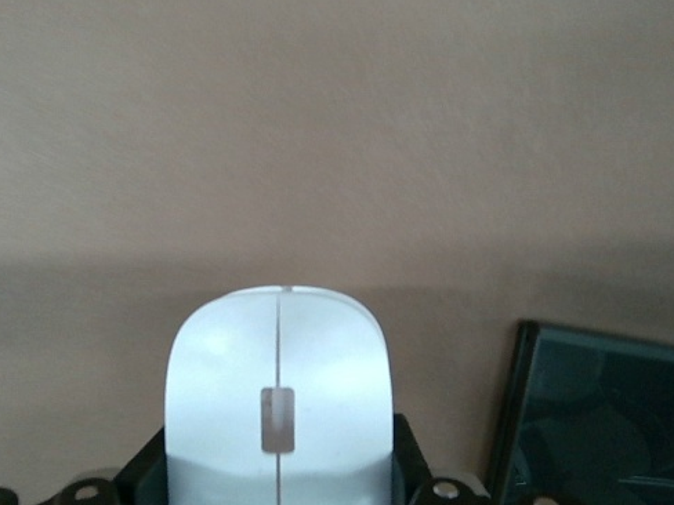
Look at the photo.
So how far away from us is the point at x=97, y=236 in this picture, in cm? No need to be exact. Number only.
18
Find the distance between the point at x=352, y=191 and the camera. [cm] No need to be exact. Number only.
19
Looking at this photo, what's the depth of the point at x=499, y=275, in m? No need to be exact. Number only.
0.19
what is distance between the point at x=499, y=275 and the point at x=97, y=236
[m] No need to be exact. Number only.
0.14
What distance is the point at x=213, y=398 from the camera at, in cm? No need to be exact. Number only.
12
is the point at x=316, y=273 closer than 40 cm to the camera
yes
